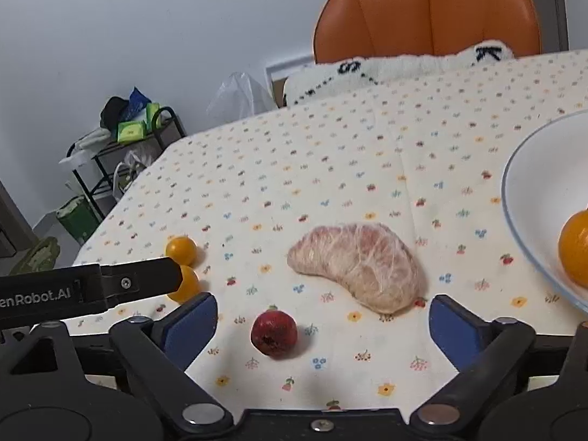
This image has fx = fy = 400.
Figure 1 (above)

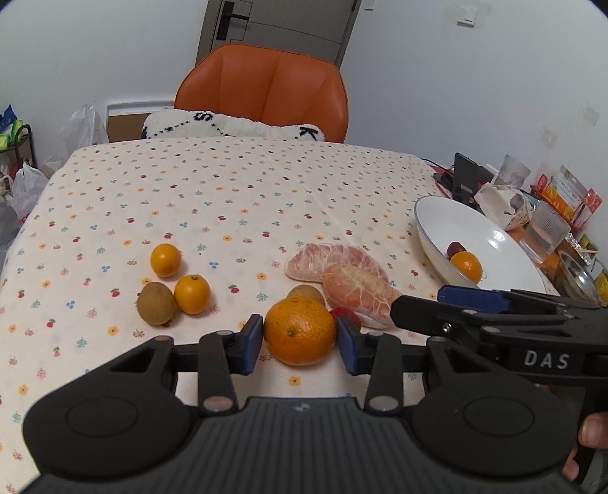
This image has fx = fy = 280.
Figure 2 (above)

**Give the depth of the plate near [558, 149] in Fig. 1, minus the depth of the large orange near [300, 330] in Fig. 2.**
90 mm.

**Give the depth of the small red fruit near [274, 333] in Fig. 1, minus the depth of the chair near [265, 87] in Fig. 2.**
-514 mm.

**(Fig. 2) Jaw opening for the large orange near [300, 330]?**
Around 40 mm.

